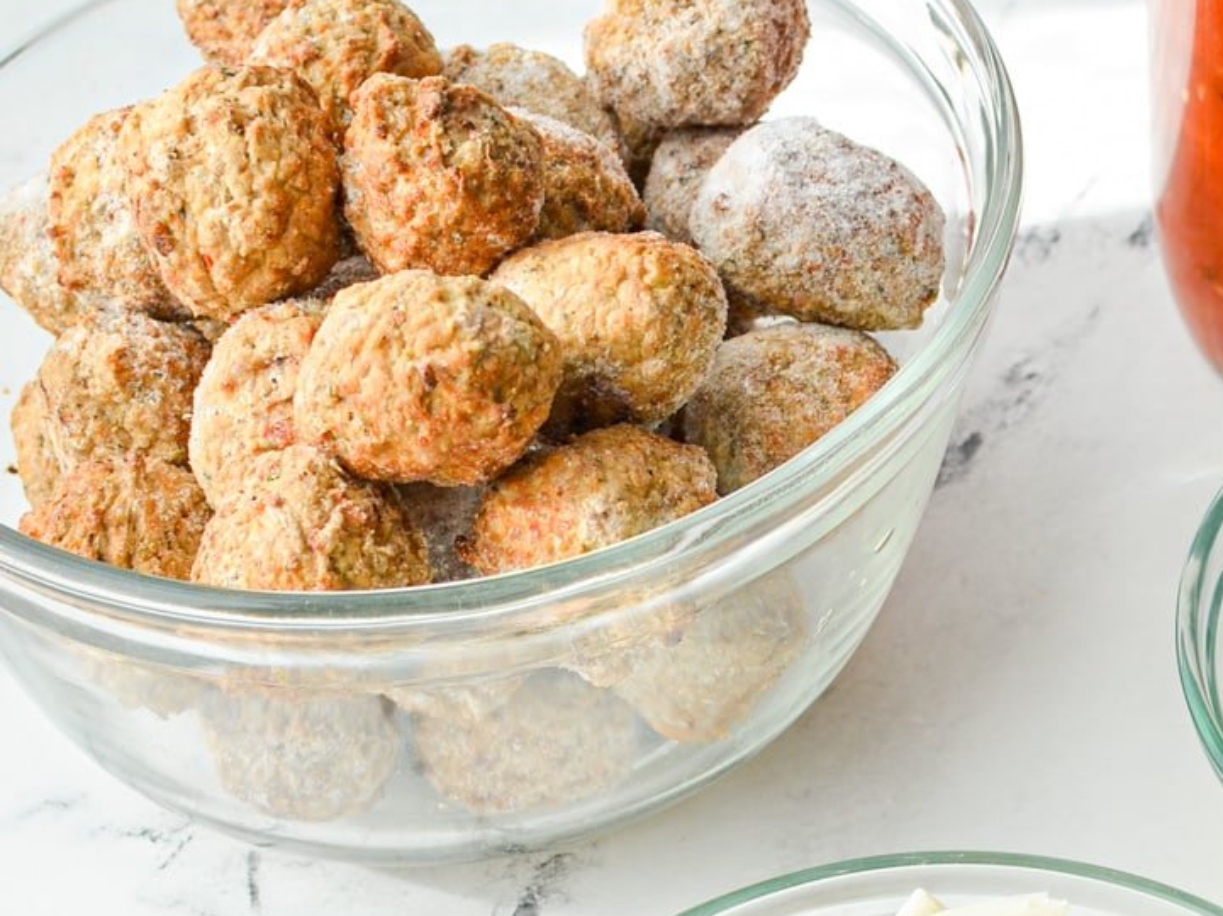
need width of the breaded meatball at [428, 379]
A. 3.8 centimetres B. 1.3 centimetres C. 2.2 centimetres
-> A
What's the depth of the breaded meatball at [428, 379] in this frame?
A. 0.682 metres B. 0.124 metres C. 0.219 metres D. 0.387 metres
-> A
